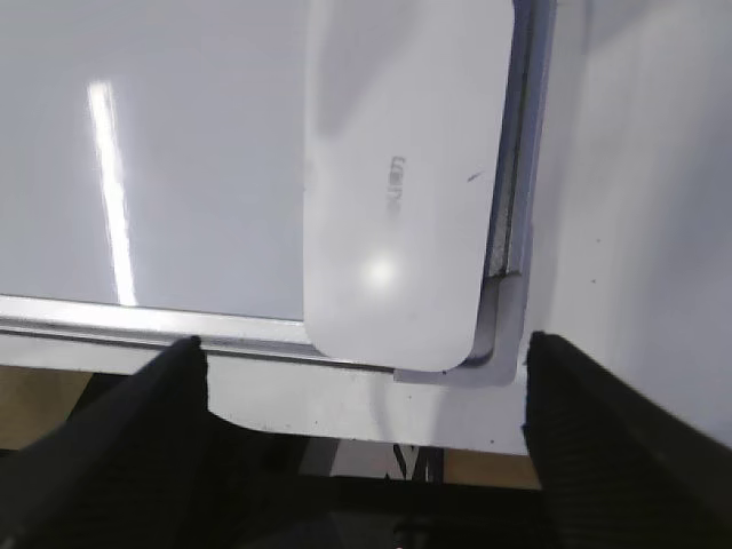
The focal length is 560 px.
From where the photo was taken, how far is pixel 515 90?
18.7cm

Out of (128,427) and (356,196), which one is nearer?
(128,427)

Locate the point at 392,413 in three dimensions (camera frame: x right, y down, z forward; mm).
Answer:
(11, 72, 251)

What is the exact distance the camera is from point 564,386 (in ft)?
0.32

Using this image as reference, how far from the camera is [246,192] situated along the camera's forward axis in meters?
0.22

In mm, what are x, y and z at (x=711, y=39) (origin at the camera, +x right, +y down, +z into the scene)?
(113, -70, 186)

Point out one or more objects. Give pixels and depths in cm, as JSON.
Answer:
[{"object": "eraser", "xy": [402, 170], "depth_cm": 17.4}]

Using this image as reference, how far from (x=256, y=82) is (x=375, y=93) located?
57 millimetres

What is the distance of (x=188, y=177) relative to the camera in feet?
0.72

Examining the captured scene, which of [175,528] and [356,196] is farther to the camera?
[356,196]

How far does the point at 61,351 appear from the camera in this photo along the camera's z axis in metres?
0.27

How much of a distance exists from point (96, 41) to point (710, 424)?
11.00 inches

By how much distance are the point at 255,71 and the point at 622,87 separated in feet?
0.42

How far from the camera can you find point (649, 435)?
8.0cm

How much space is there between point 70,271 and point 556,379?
0.21 meters

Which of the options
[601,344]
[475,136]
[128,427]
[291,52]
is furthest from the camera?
[601,344]

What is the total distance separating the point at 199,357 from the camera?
0.11m

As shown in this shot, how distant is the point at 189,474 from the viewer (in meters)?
0.11
